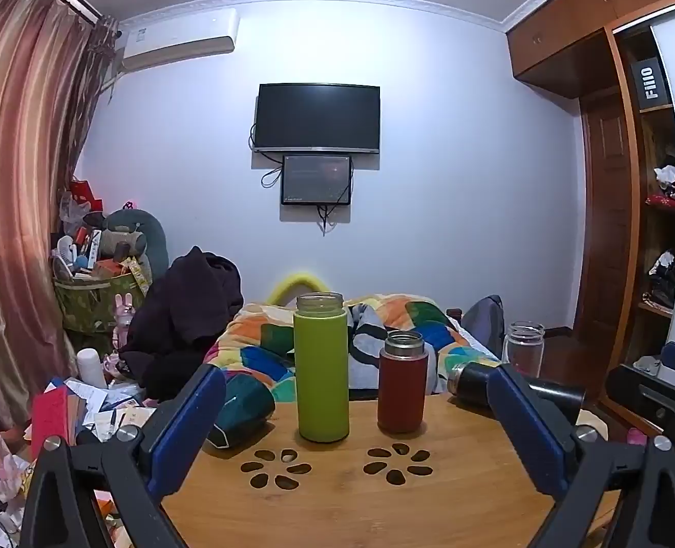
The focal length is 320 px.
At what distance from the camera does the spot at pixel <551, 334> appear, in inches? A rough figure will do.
86
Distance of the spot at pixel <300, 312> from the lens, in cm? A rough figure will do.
35
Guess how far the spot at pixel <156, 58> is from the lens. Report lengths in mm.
1539
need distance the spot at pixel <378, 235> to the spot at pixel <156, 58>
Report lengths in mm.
2031
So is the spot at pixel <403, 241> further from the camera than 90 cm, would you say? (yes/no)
Yes.
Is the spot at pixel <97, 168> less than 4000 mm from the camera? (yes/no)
Yes.
